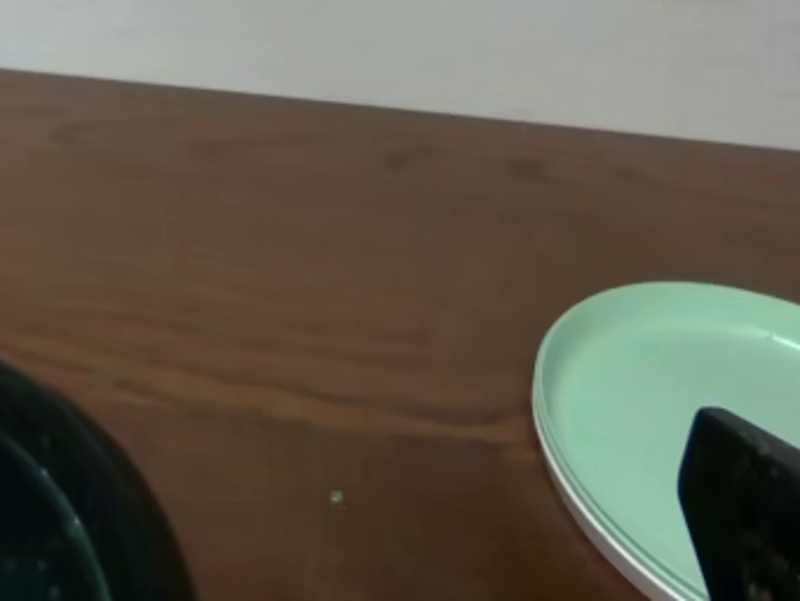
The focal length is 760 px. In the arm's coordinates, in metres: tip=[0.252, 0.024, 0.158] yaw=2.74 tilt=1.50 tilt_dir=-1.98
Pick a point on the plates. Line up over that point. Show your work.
Plates: at (618, 400)
Going straight down, the gripper lands: below the image
Error right in the image ≈ 0.146 m
Error up in the image ≈ 0.185 m
Image right, in the arm's axes = (cos(yaw), sin(yaw)) = (cos(2.74), sin(2.74)) = (-0.920, 0.391)
Image up, in the arm's axes = (-sin(yaw), cos(yaw)) = (-0.391, -0.920)
Move = error right * image right + error up * image up = 0.146 * (-0.920, 0.391) + 0.185 * (-0.391, -0.920) = (-0.207, -0.113) m
New position = tip + move = (0.252, 0.024) + (-0.207, -0.113) = (0.045, -0.089) m
Length of the move = sqrt((-0.207)^2 + (-0.113)^2) = 0.236 m
Lined up before moving (within 0.02 m)? 0.236 >= 0.02, so no
